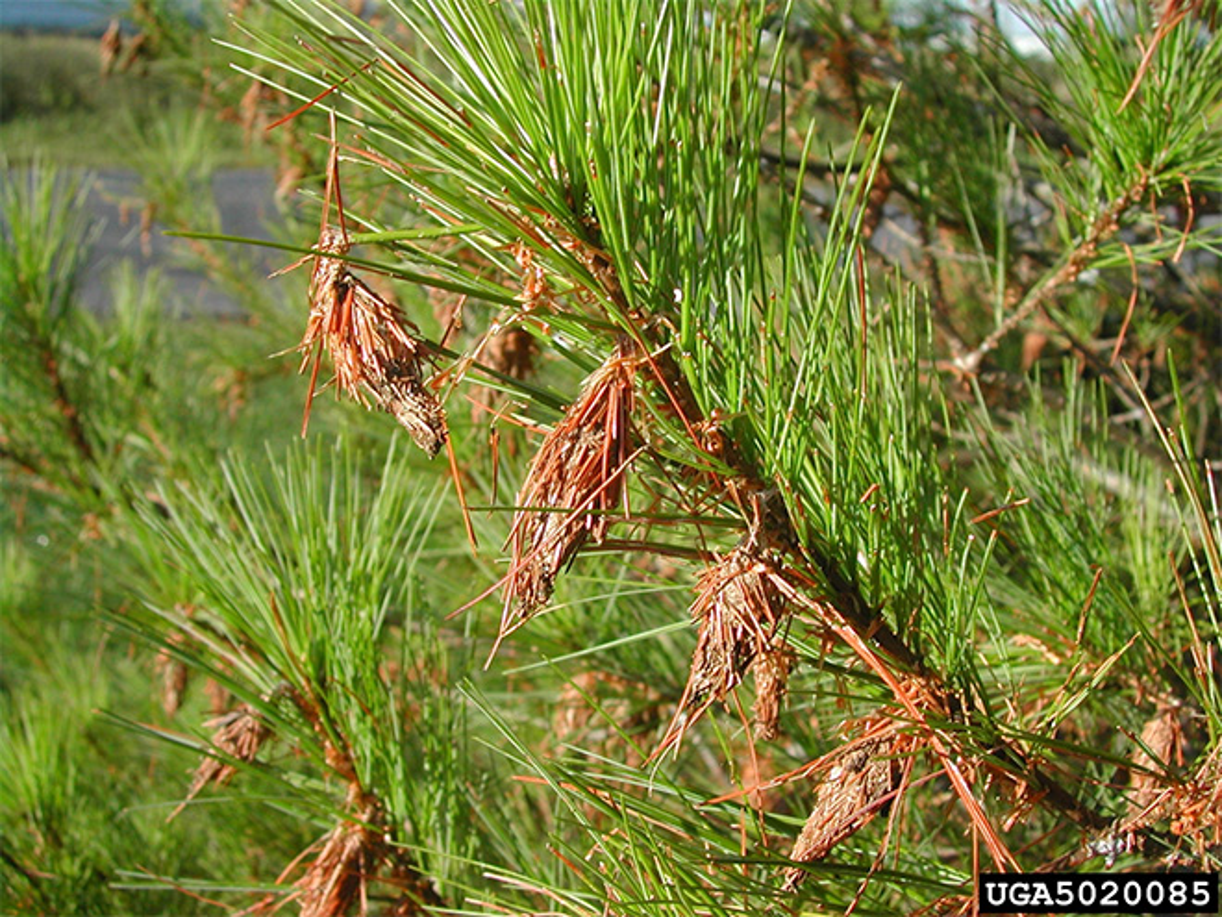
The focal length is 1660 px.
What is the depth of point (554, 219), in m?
0.283
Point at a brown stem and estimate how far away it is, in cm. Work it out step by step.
Pixel: (1058, 276)
Edges: (963, 373), (1148, 180)
Apparent size = √((1148 − 963)² + (373 − 180)²) = 267 px
True size ≈ 6.5 cm
Depth = focal length × true size / apparent size = 1660 × 6.5 / 267 = 40.4 cm
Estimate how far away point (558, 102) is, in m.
0.277
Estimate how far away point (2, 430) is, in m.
0.574
